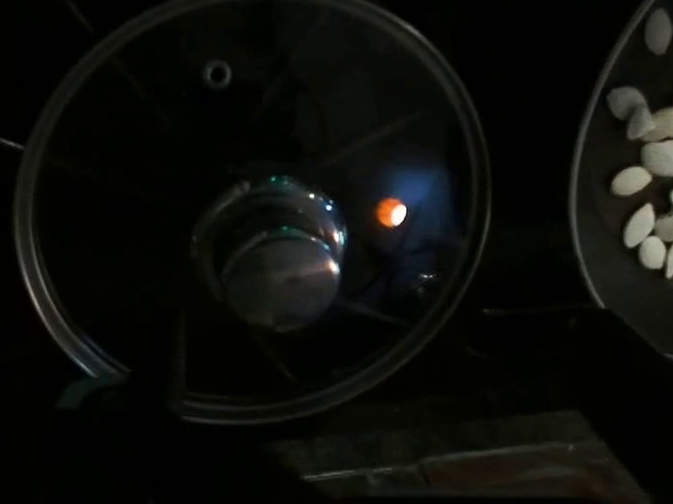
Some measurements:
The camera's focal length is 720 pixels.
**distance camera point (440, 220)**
Roughly 32.2 centimeters.

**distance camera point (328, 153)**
Roughly 30.0 centimeters.

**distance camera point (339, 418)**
Roughly 41.8 centimeters.

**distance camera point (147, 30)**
Roughly 25.1 centimeters.

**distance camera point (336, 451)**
Roughly 43.1 centimeters.

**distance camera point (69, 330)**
Roughly 29.7 centimeters.

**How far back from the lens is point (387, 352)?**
It's about 33.8 centimeters away.

